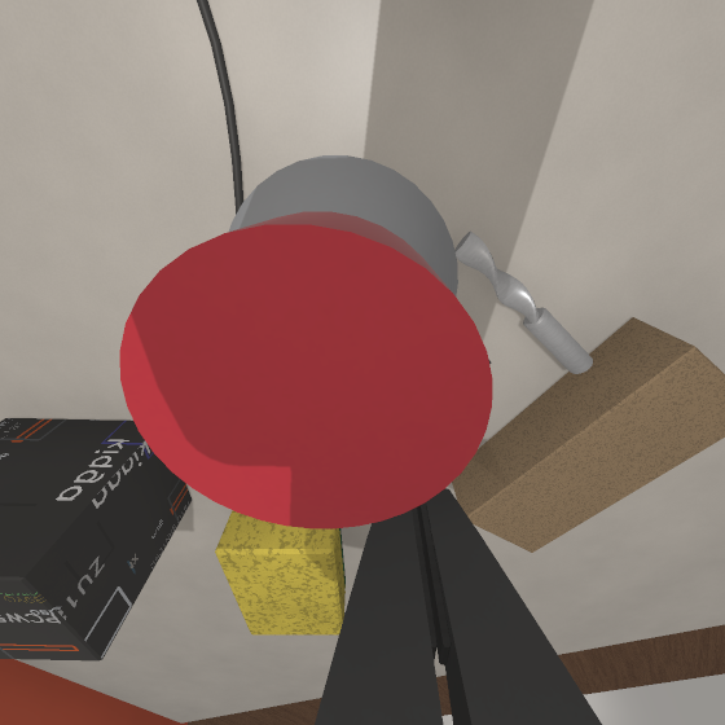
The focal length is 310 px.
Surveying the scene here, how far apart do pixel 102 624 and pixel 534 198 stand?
0.257m

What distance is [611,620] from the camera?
288 millimetres

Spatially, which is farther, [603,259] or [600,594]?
[600,594]

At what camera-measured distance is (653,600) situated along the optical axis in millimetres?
269

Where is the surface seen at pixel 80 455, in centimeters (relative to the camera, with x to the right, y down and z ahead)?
(-13.9, 4.6, 15.3)

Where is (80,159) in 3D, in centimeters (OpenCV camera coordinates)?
(-10.6, -7.6, 11.6)

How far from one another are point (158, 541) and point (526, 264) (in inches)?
9.37

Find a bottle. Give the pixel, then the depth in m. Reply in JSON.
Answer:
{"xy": [312, 352], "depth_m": 0.023}

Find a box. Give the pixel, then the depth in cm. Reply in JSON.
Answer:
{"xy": [596, 438], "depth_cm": 13.7}

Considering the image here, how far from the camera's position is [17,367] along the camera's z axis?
161 mm

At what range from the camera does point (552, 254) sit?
0.429 ft

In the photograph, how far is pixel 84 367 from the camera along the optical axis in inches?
6.31

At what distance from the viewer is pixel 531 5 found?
0.313 ft

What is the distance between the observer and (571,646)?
315 millimetres

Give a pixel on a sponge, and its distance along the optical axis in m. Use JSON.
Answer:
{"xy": [284, 576], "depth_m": 0.190}

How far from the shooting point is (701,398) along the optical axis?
0.126 metres

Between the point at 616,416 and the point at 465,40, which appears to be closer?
the point at 465,40

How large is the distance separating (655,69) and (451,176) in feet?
0.230

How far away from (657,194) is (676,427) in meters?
0.097

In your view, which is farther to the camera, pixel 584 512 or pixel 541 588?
pixel 541 588
